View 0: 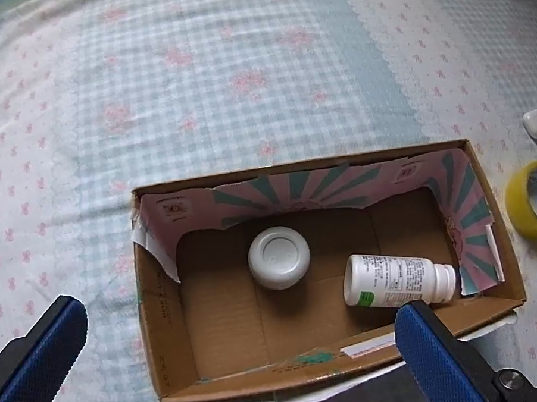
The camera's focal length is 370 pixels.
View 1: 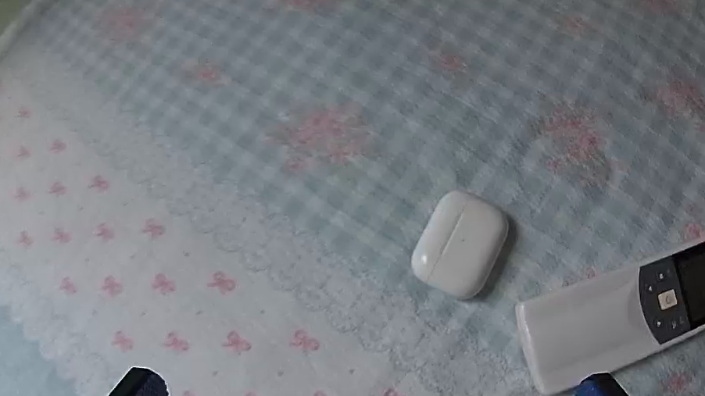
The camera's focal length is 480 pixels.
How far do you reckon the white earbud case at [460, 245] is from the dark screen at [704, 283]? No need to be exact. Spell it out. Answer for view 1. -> Sixteen centimetres.
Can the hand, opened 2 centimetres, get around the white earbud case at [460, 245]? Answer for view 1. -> No.
